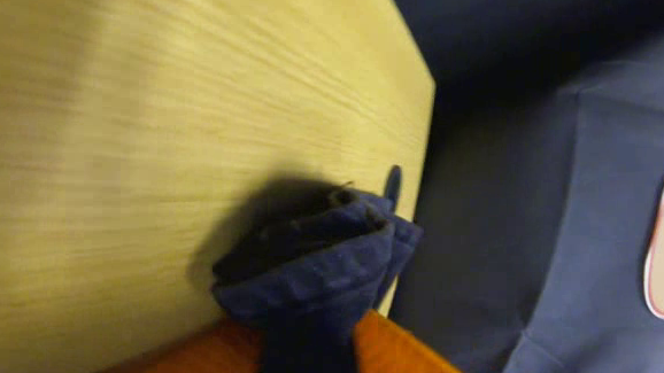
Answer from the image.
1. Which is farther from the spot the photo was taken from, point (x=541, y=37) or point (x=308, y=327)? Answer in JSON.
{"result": "point (x=541, y=37)"}
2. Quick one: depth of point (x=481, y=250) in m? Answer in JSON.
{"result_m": 0.398}
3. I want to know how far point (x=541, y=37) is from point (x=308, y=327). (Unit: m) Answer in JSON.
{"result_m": 0.473}
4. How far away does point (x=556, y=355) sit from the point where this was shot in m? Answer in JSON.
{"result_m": 0.350}
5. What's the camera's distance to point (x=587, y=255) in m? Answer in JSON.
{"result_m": 0.346}
